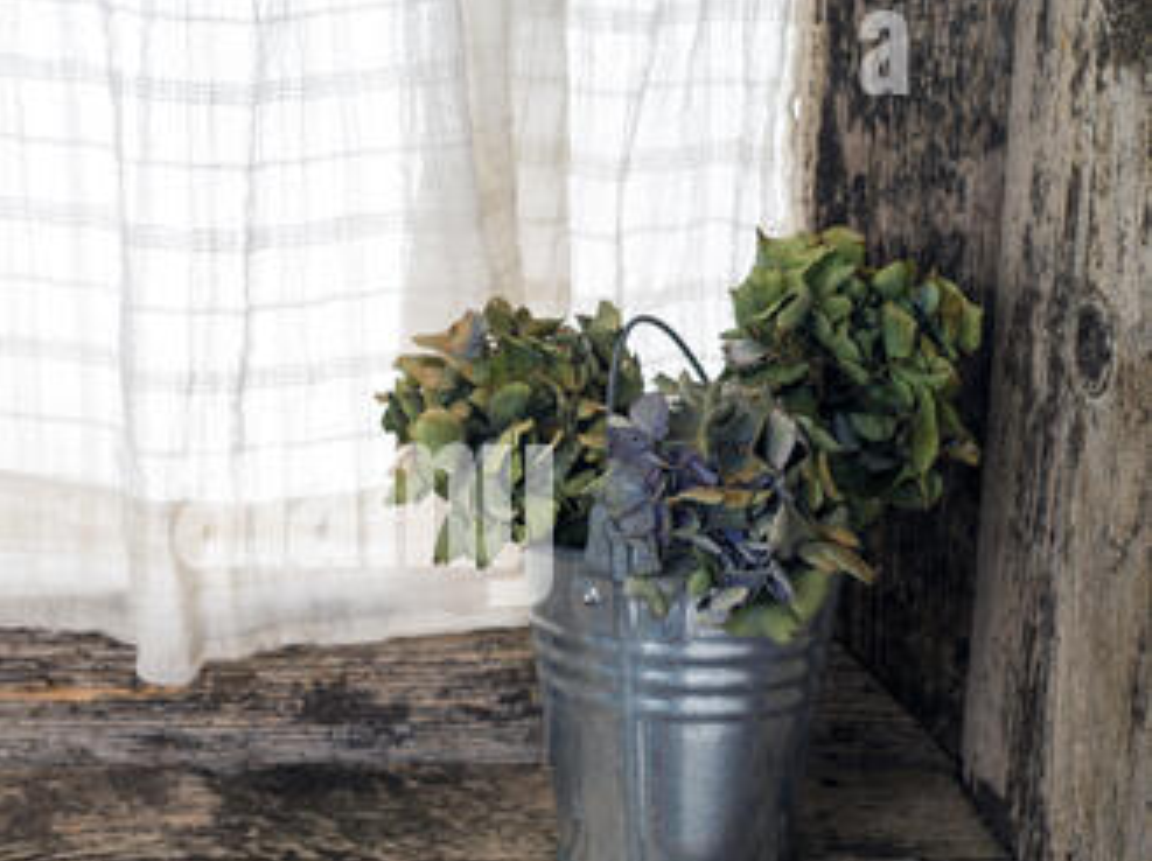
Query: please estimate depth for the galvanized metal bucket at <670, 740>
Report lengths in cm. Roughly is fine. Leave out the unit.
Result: 105
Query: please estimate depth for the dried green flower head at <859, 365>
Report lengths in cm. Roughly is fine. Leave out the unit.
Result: 104
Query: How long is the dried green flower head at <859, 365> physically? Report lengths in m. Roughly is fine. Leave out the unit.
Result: 0.12
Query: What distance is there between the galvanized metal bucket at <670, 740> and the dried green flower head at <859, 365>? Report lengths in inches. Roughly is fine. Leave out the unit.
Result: 7
